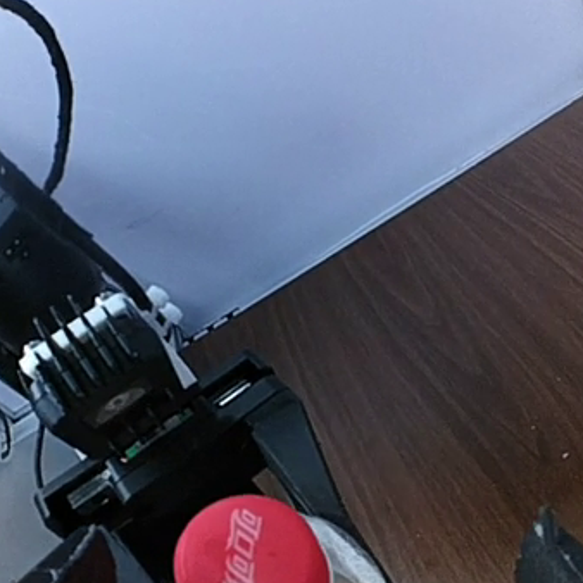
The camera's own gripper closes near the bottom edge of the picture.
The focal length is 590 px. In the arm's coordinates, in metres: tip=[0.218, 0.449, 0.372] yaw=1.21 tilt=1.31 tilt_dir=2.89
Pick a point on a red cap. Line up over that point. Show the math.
Red cap: at (254, 576)
Going straight down, the gripper lands at: (334, 575)
Gap right in the picture ≈ -0.014 m
Gap up in the picture ≈ 0.000 m
Picture right, in the arm's axes = (cos(yaw), sin(yaw)) = (cos(1.21), sin(1.21)) = (0.353, 0.936)
Picture up, in the arm's axes = (-sin(yaw), cos(yaw)) = (-0.936, 0.353)
Move = gap right * picture right + gap up * picture up = -0.014 * (0.353, 0.936) + 0.000 * (-0.936, 0.353) = (-0.005, -0.013) m
Goal = tip + move = (0.218, 0.449) + (-0.005, -0.013) = (0.213, 0.436) m
Distance to move = sqrt((-0.005)^2 + (-0.013)^2) = 0.014 m
Lined up already (within 0.02 m)? 0.014 < 0.02, so yes
